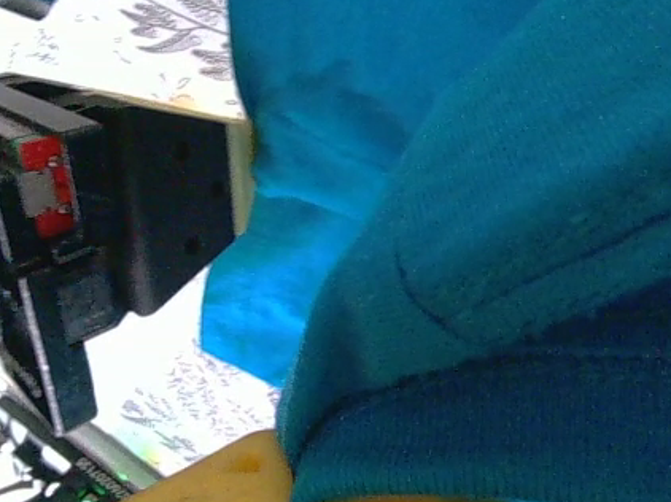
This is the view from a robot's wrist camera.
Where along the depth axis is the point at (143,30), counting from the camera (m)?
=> around 0.213 meters
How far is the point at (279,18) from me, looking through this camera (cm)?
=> around 17.7 centimeters
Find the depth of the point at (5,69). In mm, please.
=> around 259 millimeters
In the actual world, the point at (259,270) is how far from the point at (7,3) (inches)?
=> around 4.7 inches
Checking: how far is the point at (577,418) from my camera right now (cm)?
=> around 7.1 centimeters
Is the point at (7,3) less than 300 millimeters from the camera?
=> yes
